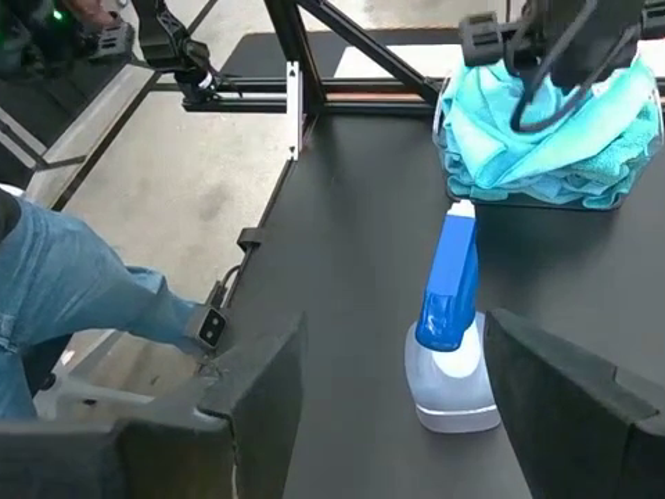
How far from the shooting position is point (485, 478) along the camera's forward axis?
1.436 feet

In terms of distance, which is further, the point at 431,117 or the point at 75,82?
the point at 75,82

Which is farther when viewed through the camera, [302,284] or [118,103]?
[118,103]

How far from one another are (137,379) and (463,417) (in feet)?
4.33

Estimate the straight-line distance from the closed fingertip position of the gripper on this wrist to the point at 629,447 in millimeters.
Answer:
57

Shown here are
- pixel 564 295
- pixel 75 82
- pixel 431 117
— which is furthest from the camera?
pixel 75 82

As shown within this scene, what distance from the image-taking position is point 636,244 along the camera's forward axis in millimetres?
533

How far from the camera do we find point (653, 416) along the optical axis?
0.190 ft

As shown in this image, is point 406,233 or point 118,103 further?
point 118,103

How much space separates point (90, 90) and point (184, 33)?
2.20 m

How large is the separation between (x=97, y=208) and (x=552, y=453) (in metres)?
2.35

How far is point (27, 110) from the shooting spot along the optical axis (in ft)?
7.73

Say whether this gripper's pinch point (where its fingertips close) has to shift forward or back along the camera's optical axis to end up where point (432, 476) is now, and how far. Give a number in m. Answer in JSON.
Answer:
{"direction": "forward", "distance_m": 0.343}

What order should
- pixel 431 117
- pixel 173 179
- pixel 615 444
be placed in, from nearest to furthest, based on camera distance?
pixel 615 444 < pixel 431 117 < pixel 173 179

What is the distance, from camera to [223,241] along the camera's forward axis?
1828mm

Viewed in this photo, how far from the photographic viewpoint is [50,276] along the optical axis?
0.87m

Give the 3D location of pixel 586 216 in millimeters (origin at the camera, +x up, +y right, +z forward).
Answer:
(43, 334, 570)

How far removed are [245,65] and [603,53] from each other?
2.45m

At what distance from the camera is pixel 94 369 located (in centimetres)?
149.3

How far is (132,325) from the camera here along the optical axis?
0.97 meters

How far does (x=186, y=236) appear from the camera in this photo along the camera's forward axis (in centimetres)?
189.9

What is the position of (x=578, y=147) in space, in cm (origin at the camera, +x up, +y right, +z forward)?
(11.0, 26.7, 47.2)

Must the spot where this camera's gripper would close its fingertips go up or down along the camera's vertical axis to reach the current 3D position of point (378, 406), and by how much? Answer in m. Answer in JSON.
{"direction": "down", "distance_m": 0.158}

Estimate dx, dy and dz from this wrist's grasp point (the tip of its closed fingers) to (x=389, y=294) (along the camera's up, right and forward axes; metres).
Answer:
(-0.039, 0.058, 0.468)

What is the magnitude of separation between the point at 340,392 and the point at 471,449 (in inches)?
6.14

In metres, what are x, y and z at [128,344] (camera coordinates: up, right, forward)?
(-0.319, -0.685, 1.543)

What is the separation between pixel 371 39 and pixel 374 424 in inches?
20.92
